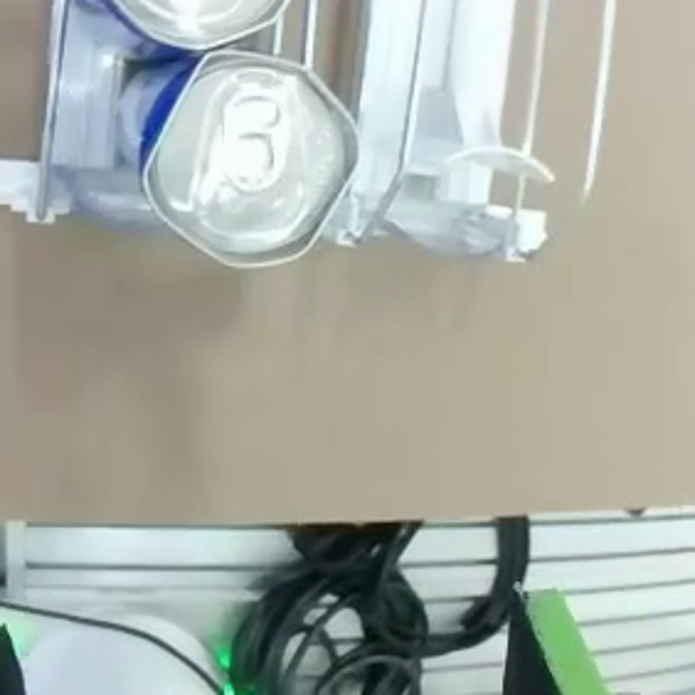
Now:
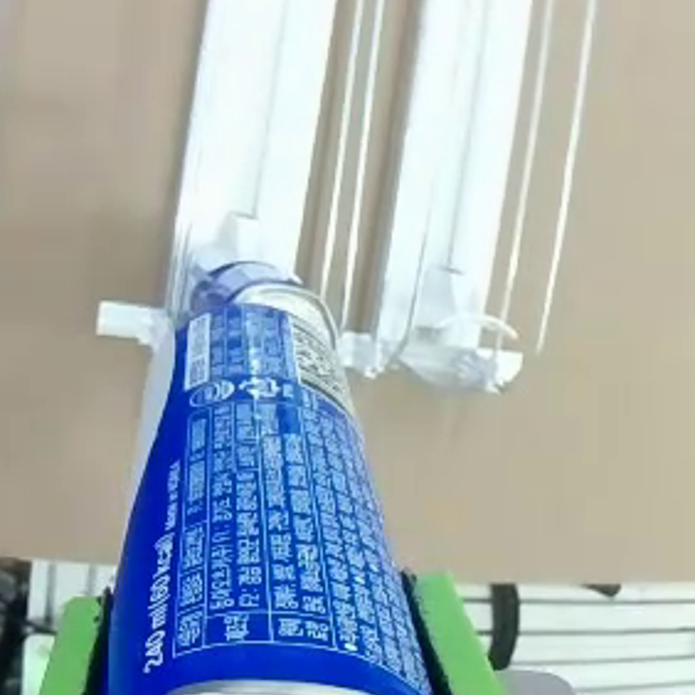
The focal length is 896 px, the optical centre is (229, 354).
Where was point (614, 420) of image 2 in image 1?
[662, 300]
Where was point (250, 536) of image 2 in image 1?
moved
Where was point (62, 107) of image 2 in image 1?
out of view
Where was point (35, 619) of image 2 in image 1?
out of view
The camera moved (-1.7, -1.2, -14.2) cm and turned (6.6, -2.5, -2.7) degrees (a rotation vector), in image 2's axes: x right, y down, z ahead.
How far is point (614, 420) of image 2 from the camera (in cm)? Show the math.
Match in image 1: (662, 300)
Lens distortion: too large to triangulate
Depth by eye ≈ 53.8 cm
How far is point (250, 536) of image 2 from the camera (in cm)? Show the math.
Match in image 1: it moved, so can't triangulate
Depth by eye ≈ 12.5 cm
